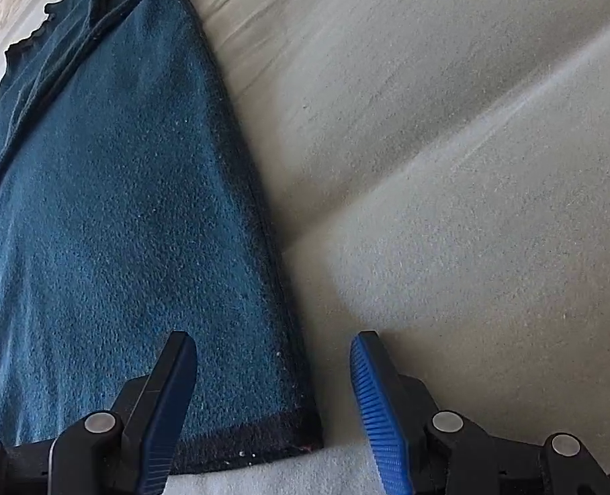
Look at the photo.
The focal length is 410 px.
Input: How much farther off is the spot at pixel column 369, row 68 than the spot at pixel column 111, row 420 in centimetres? No need to be exact. Reply in plain English.
Output: It's 8 centimeters deeper.
Input: How far apart are the spot at pixel column 52, row 426 and the spot at pixel column 361, row 107 in real space, point to point in centimetres? No need to be exact. Reply in plain English.
Output: About 27 centimeters apart.
Input: what is distance of the spot at pixel column 185, row 354 to the camera
Answer in centimetres. No need to be exact. Reply in plain English.
Output: It's roughly 11 centimeters from the lens.
Input: What's the camera's distance to the spot at pixel column 361, row 107 in centimetres? No need to be exact. Reply in plain English.
Output: It's roughly 16 centimeters from the lens.
Input: Find out if the spot at pixel column 449, row 176 is farther than 8 centimeters from the camera
True or false?
Output: true
